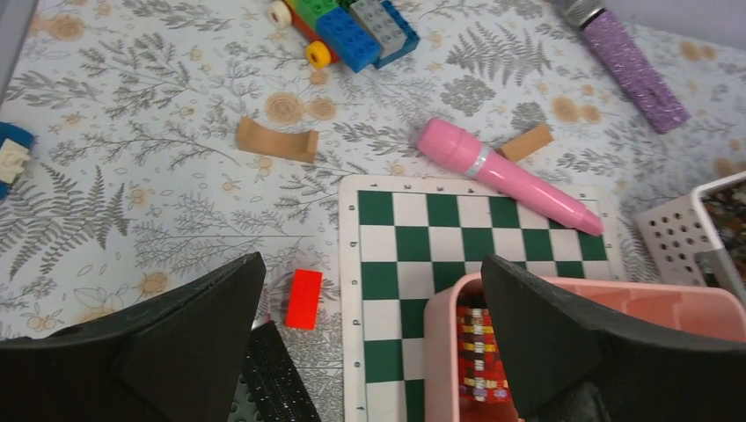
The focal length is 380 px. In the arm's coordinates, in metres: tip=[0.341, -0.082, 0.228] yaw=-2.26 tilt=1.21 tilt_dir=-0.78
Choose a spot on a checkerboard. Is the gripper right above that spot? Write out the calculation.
Checkerboard: at (413, 237)
Spot straight below the gripper: (318, 305)
Gap right in the picture ≈ 0.096 m
Gap up in the picture ≈ 0.072 m
Picture right, in the arm's axes = (cos(yaw), sin(yaw)) = (cos(-2.26), sin(-2.26)) = (-0.636, -0.772)
Picture up, in the arm's axes = (-sin(yaw), cos(yaw)) = (0.772, -0.636)
Move = gap right * picture right + gap up * picture up = 0.096 * (-0.636, -0.772) + 0.072 * (0.772, -0.636) = (-0.005, -0.120) m
Target = tip + move = (0.341, -0.082) + (-0.005, -0.120) = (0.336, -0.202) m
Distance to move = sqrt((-0.005)^2 + (-0.120)^2) = 0.120 m
Lined up (within 0.02 m)? 0.120 >= 0.02, so no
